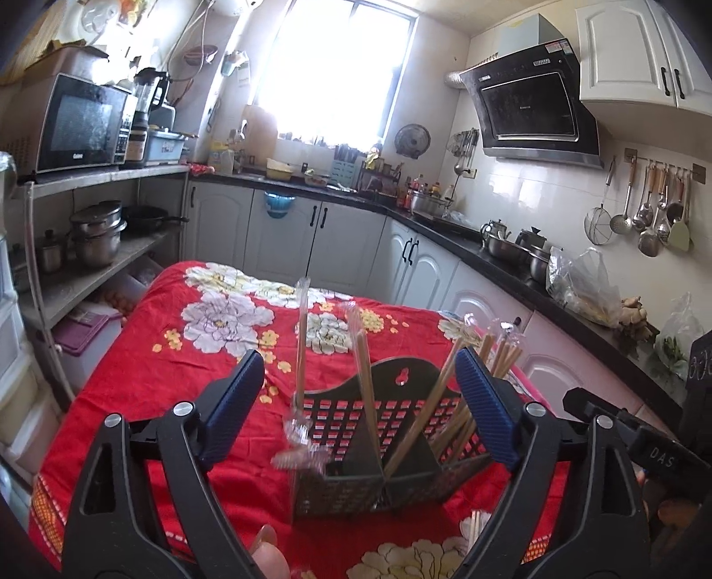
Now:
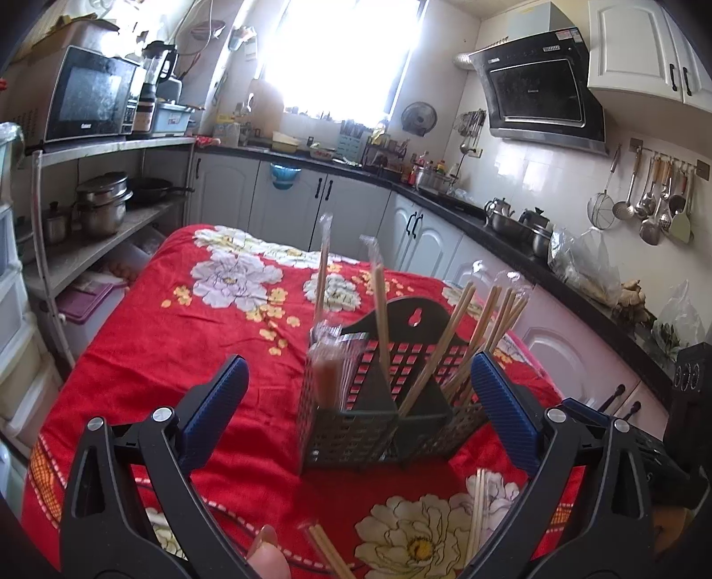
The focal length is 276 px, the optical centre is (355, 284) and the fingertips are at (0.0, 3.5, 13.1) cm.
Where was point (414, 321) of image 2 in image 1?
[401, 380]
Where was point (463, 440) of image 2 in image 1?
[457, 485]
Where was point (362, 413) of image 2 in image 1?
[346, 478]
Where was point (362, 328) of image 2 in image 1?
[347, 390]
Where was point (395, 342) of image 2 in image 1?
[383, 401]
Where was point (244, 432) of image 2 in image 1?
[235, 484]
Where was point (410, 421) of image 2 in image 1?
[397, 481]
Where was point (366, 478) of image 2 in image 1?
[358, 526]
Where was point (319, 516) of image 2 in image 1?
[311, 564]
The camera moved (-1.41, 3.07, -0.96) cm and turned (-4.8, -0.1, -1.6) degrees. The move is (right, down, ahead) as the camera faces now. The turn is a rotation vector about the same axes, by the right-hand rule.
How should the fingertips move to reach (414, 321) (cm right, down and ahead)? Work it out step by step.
Match in image 1: (401, 380)
Lens distortion: too large to triangulate
Estimated depth ≈ 23.7 cm
Right of the camera ≈ 5.2 cm
Down from the camera ≈ 3.3 cm
From the fingertips = (right, down, depth) - fingertips = (5.2, 3.3, 23.7) - (0.0, 3.5, 13.1) = (5.2, -0.2, 10.6) cm
If I closed now, would that point be between the fingertips? no
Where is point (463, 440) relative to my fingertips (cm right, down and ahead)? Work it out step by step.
Match in image 1: (457, 485)
Lens distortion: too large to triangulate
Estimated depth ≈ 24.0 cm
Right of the camera ≈ 11.4 cm
Down from the camera ≈ 16.5 cm
From the fingertips = (right, down, depth) - fingertips = (11.4, 16.5, 24.0) - (0.0, 3.5, 13.1) = (11.4, 13.0, 10.9) cm
If I closed now, would that point be between the fingertips? no
